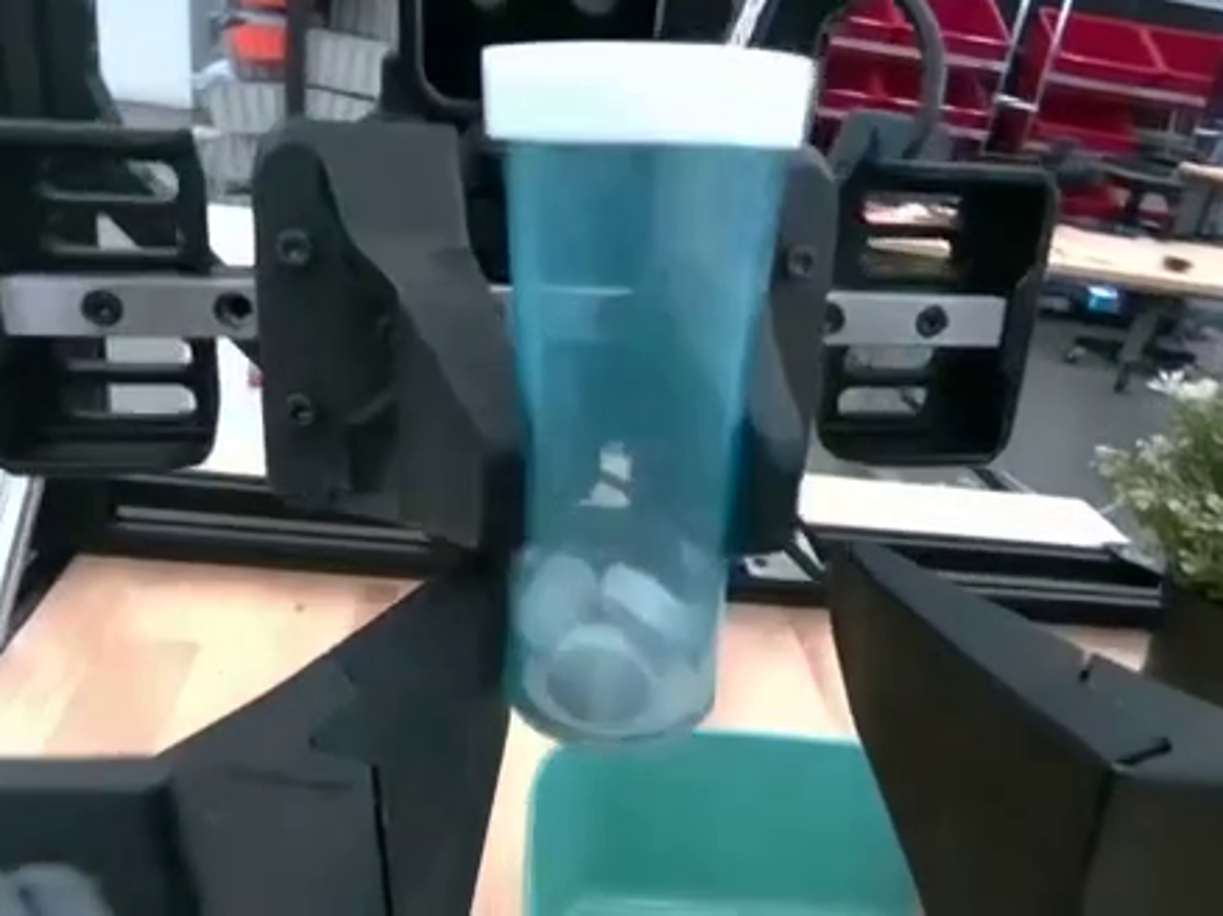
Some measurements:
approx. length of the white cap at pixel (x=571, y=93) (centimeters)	2.8
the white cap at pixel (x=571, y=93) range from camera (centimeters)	7.4
